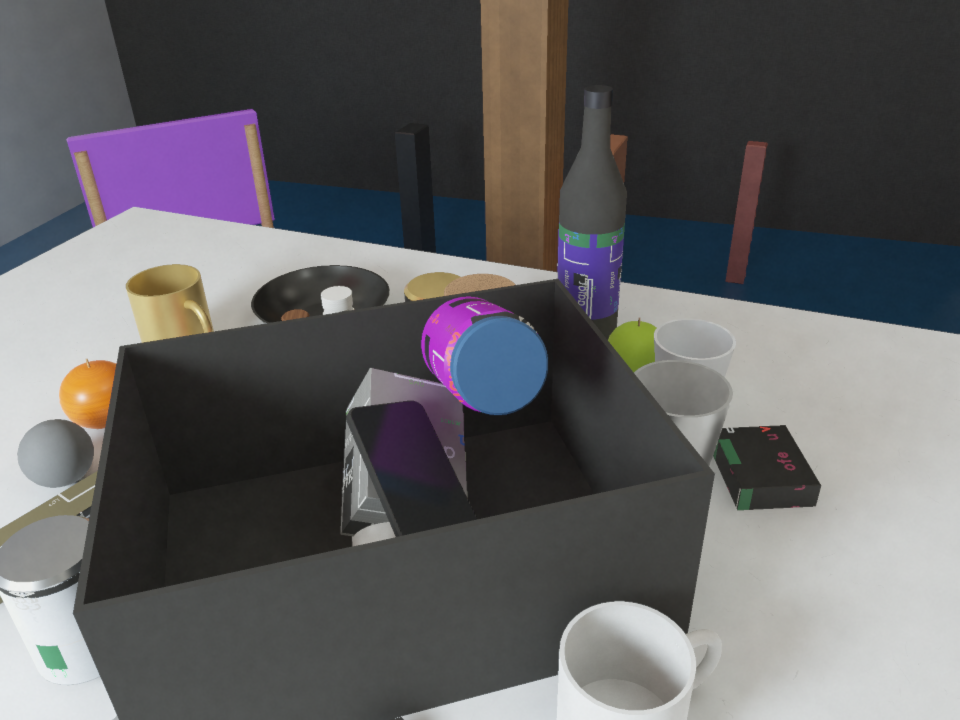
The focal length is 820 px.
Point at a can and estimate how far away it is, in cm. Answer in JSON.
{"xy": [48, 595], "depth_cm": 56.4}
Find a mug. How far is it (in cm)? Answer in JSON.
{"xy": [171, 307], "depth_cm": 94.5}
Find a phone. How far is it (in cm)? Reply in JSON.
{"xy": [408, 467], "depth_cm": 63.6}
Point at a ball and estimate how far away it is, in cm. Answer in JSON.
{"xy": [55, 453], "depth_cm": 77.1}
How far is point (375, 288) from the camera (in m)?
1.097
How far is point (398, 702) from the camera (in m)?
0.580
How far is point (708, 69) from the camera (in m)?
3.122
